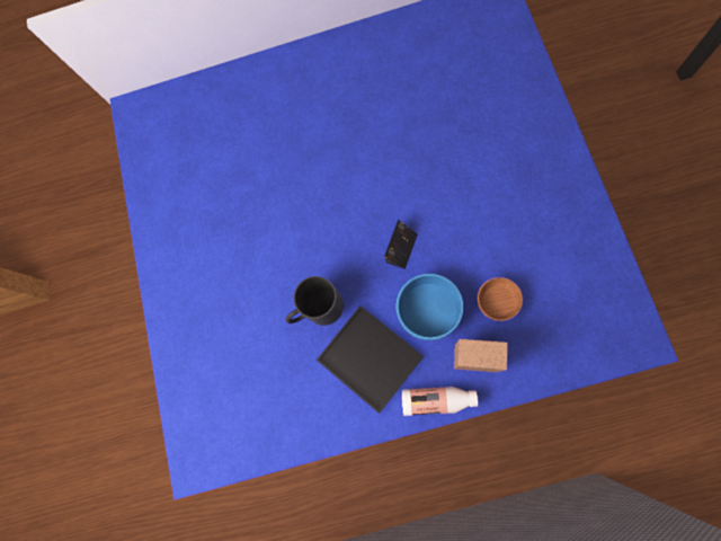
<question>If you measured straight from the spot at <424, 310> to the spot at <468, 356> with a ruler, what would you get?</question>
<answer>18.0 cm</answer>
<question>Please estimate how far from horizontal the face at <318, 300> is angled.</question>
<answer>0 deg</answer>
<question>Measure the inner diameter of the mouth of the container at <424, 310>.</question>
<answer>12.3 cm</answer>
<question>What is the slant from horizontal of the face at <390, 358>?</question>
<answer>0 deg</answer>
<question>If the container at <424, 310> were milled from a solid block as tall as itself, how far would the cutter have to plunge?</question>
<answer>5.6 cm</answer>
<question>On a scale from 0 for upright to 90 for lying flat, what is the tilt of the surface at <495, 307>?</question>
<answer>90 deg</answer>
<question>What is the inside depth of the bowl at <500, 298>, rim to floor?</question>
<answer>2.9 cm</answer>
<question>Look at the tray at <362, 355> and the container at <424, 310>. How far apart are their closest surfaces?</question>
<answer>1.8 cm</answer>
